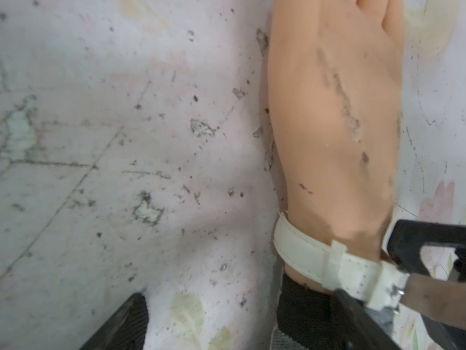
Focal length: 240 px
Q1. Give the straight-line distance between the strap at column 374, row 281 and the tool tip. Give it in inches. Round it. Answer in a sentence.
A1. I'd put it at 2in.

